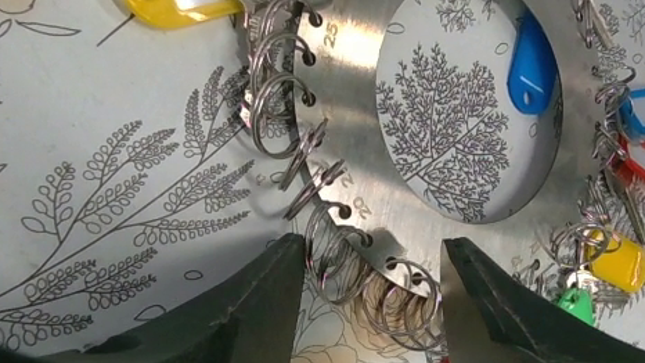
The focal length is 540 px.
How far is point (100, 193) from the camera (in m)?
0.124
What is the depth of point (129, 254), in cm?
12.7
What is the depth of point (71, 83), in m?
0.121
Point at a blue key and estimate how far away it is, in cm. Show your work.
Location: (532, 74)
Edge pixels: (523, 113), (543, 32)
Span in the image = sqrt((543 - 523)^2 + (113 - 32)^2) = 83 px
Actual span ≈ 3.4 cm
Depth = focal length * actual span / span in the image = 540 * 3.4 / 83 = 22.1 cm
